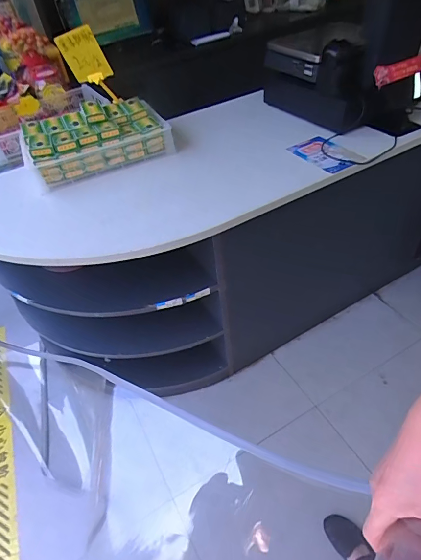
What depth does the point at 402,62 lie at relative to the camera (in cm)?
118.4

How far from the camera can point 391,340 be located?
1.71 m

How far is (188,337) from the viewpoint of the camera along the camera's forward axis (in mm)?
1364

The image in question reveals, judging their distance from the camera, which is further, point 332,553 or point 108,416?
point 108,416

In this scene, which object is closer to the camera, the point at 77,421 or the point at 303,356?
the point at 77,421

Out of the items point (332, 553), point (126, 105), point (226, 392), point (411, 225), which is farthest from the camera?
point (411, 225)

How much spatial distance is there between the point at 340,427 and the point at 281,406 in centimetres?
22.9

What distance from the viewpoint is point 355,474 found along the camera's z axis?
1287 mm

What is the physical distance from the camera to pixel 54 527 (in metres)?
1.20

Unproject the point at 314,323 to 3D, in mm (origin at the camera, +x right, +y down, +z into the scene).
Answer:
(501, 209, 1753)

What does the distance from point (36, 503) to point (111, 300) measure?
2.449 feet

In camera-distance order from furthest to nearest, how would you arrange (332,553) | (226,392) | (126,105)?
(226,392), (126,105), (332,553)

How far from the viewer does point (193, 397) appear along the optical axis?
144.6 cm

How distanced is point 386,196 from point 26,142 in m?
1.34

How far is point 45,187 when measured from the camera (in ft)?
3.77

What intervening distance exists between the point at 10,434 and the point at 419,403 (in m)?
1.58

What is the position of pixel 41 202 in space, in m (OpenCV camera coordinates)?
(-0.539, -0.249, 1.160)

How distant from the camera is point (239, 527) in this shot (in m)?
1.13

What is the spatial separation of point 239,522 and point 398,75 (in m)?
1.53

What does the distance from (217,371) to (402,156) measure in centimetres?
106.8

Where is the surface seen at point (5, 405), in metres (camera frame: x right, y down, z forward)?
(-0.862, 0.528, 1.530)

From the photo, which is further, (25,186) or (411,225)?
(411,225)

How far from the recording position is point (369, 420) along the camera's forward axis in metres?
1.40
